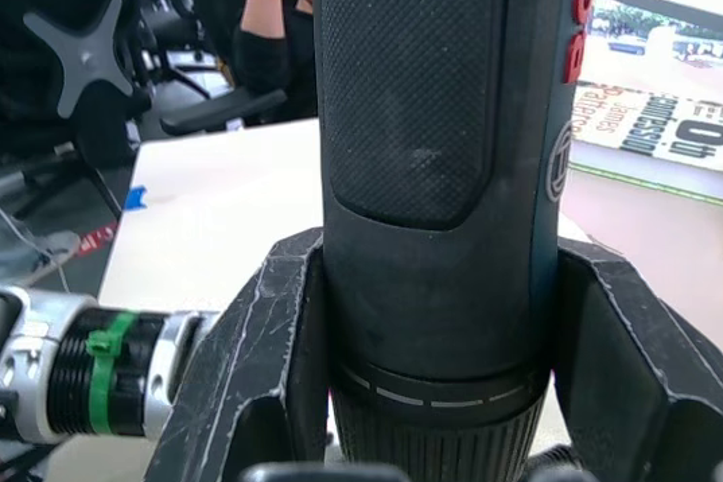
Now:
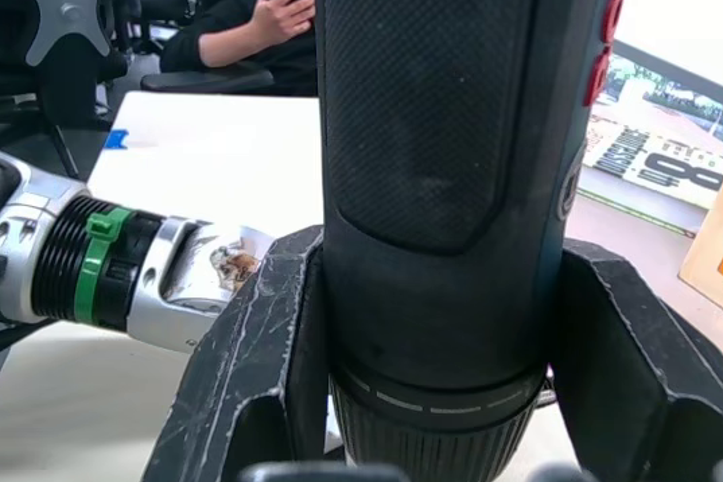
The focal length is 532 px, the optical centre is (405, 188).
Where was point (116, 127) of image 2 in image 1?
[135, 183]
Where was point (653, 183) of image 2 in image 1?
[687, 157]
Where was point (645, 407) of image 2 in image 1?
on the gripper
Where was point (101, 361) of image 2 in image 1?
[145, 440]
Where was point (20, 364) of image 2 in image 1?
[70, 454]
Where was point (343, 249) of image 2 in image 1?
on the gripper
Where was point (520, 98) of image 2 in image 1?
on the gripper
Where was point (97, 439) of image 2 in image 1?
out of view
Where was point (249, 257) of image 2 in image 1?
hidden
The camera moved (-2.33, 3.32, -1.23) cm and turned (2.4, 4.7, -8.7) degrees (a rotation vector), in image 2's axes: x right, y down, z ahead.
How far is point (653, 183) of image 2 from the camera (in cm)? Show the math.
Same point in image 1: (687, 157)
Lens distortion: small
Without the rotation = (687, 157) rotated by (-2.4, -4.7, 8.7) degrees = (633, 218)
Shift in y = 218 - 183 = 35 px
Pixels from centre = 218 - 188 = 30 px
Depth = (focal length × move down - pixels from centre × move ahead) / shift = (532 × 3.32 - 30 × (-1.23)) / 35 = (1766.24 - (-36.9)) / 35 = 1803.14 / 35 = 51.5 cm
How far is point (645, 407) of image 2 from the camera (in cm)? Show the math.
Same point in image 1: it moves with the camera, so can't triangulate
Depth by eye ≈ 6.0 cm
